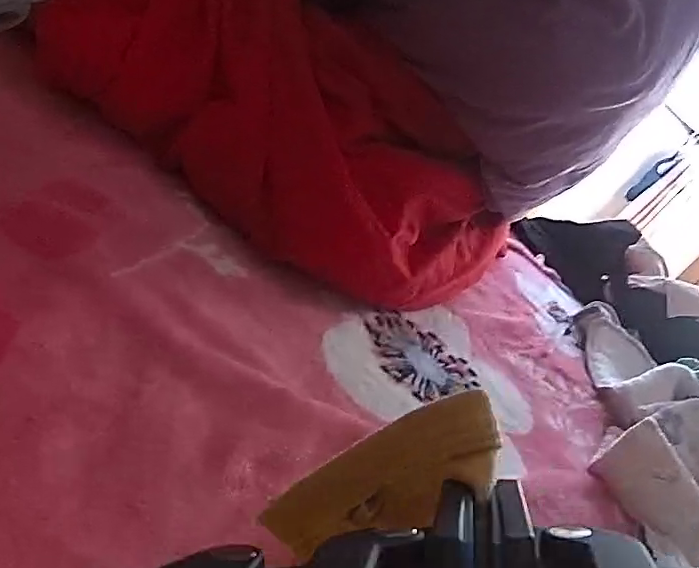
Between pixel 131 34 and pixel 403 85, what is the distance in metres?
0.20

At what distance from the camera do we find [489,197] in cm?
62.1

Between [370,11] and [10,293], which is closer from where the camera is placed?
[10,293]

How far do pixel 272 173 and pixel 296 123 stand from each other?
0.04 m

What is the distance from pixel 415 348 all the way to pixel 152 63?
0.28 meters

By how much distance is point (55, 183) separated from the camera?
367 mm

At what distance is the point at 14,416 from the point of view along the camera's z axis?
253 mm

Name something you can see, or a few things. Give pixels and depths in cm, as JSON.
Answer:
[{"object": "red cloth", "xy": [272, 99], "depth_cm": 46.6}]

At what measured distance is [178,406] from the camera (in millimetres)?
317

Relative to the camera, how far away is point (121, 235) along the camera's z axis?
1.237 feet

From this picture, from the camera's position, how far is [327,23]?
516mm

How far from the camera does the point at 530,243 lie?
47.01 inches

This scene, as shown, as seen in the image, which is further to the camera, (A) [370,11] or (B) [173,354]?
(A) [370,11]

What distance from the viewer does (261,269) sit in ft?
1.54

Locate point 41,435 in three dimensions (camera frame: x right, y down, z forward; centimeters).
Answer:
(-11.6, 5.4, 25.6)

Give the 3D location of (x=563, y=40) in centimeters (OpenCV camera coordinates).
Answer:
(14.2, -16.9, 47.8)

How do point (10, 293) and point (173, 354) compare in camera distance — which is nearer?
point (10, 293)

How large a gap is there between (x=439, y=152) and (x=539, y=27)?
0.12 meters
